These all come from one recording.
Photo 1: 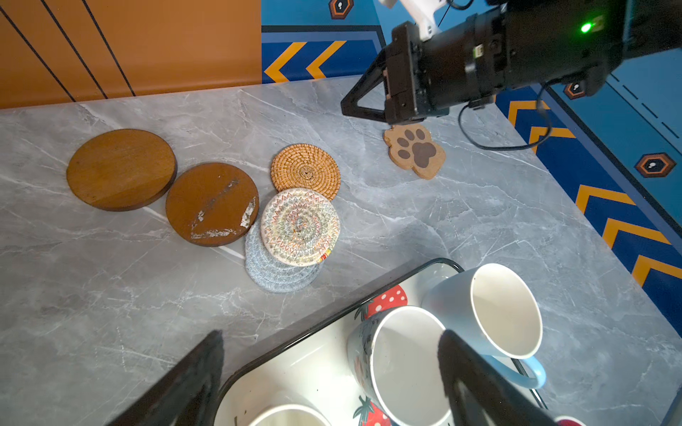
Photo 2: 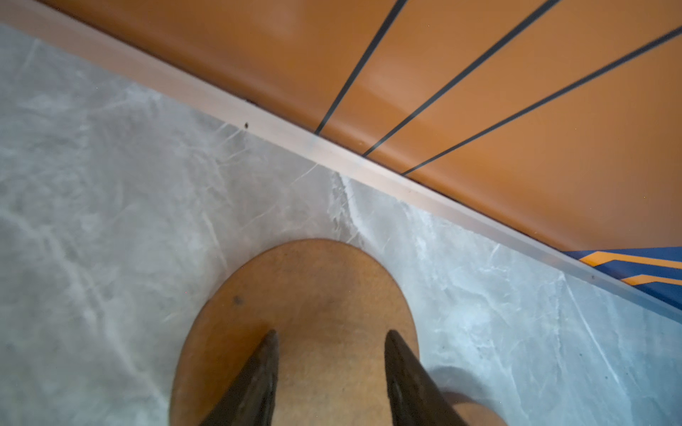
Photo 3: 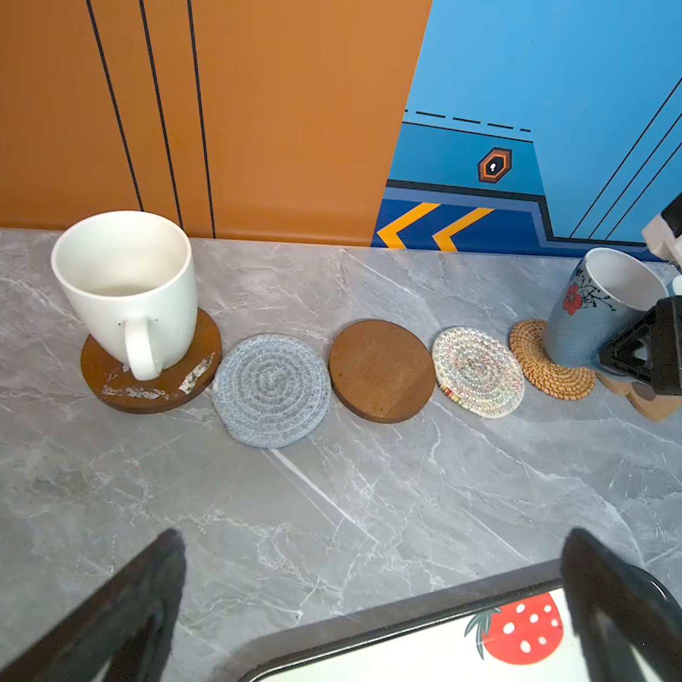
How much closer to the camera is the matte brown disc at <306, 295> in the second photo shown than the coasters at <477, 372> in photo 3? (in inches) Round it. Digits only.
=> 12
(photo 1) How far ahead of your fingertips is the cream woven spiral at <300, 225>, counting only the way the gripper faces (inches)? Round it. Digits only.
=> 9
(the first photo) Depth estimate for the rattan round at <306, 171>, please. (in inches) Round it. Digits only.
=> 14
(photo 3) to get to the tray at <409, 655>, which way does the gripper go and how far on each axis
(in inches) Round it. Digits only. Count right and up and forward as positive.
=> [1, -8, 3]
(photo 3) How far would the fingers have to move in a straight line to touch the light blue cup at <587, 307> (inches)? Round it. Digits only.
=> 13
